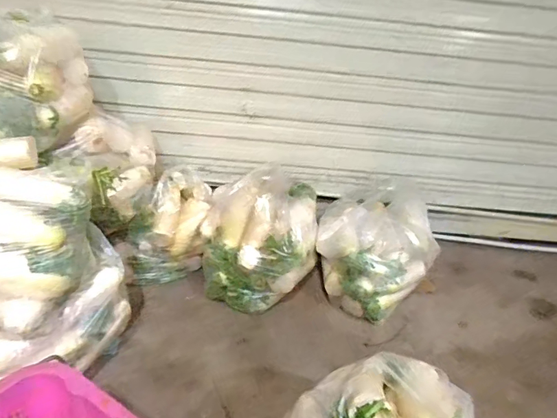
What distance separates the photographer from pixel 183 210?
1399 millimetres

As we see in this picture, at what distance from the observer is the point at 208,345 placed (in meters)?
1.319

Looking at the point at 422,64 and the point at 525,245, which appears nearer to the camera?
the point at 422,64

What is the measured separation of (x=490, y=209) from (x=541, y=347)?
21.71 inches

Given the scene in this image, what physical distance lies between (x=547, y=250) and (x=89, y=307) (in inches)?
68.23

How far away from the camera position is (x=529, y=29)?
1.130 meters

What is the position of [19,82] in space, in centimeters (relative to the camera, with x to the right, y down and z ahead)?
(-59.8, -29.1, 97.9)

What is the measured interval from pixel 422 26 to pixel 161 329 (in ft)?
4.162

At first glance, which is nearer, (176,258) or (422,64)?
(176,258)

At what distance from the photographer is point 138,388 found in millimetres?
1098

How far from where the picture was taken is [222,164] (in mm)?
1781

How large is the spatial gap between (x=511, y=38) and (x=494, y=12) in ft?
0.462

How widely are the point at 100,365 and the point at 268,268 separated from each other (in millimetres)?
515

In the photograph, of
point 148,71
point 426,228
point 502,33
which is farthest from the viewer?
point 148,71

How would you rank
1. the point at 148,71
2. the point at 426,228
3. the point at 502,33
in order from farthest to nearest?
the point at 148,71 > the point at 426,228 > the point at 502,33

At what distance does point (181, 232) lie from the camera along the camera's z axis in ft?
4.446

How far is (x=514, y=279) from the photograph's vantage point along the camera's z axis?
174.2 centimetres

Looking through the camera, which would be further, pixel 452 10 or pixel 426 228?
pixel 426 228

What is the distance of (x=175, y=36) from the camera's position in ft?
5.214

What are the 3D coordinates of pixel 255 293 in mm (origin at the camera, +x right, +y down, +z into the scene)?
(-71, 263, 1320)

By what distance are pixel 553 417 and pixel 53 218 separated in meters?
1.368

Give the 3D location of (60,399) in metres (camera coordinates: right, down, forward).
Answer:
(-0.361, 0.315, 0.704)

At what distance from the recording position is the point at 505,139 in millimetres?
1546
